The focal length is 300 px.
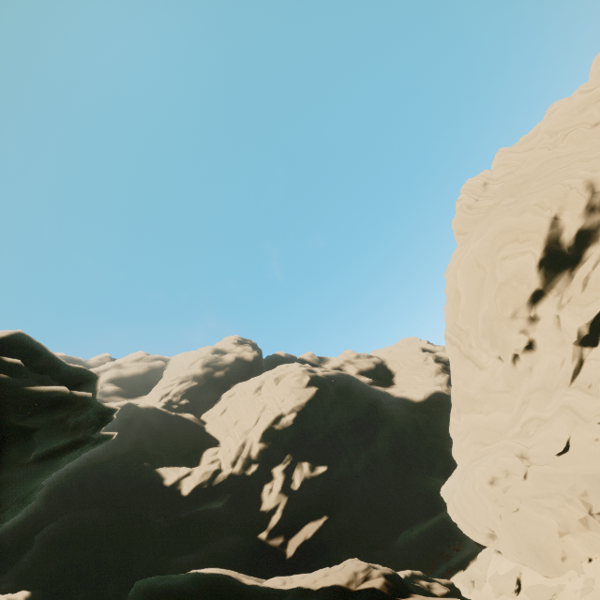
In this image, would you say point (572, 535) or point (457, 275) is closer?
point (572, 535)

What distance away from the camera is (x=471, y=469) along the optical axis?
24312mm

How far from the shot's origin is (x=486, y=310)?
82.8 feet

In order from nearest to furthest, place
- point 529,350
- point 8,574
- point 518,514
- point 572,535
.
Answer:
point 572,535, point 518,514, point 529,350, point 8,574

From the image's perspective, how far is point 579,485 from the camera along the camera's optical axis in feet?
58.4

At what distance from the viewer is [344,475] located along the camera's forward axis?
47.0m

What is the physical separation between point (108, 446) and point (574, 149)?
247 ft

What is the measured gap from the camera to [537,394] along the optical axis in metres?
22.2

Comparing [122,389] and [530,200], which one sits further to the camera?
[122,389]

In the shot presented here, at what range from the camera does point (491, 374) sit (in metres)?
26.5

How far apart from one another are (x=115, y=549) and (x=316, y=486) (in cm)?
2584

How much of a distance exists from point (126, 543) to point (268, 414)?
77.4 ft

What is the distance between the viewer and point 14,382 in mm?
6836

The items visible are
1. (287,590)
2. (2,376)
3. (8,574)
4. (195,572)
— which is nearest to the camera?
(2,376)

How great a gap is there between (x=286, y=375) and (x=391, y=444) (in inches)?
946

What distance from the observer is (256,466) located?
4625cm

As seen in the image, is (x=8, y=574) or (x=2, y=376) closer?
(x=2, y=376)

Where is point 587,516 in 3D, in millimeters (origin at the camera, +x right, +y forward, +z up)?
(16597, 17328, -12482)

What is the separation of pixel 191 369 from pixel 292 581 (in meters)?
64.2

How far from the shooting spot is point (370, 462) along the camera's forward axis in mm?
51594

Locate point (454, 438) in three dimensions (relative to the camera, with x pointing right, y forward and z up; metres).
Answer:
(14.86, 28.91, -13.32)

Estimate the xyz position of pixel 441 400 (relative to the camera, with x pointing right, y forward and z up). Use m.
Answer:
(33.89, 72.06, -24.21)

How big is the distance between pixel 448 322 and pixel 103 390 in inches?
3005
